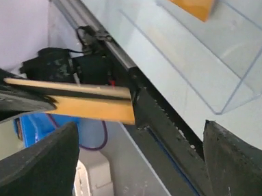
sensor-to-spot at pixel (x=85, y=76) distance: 0.510 meters
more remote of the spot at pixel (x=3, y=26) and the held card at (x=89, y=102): the spot at pixel (x=3, y=26)
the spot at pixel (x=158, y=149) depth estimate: 0.483 meters
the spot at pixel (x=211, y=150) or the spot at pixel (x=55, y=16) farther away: the spot at pixel (x=55, y=16)
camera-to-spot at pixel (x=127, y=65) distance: 0.509 meters
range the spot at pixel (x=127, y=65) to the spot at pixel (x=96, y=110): 0.305 meters
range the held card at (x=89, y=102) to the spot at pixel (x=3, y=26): 0.631 meters
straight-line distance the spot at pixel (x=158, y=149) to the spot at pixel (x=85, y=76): 0.176 meters
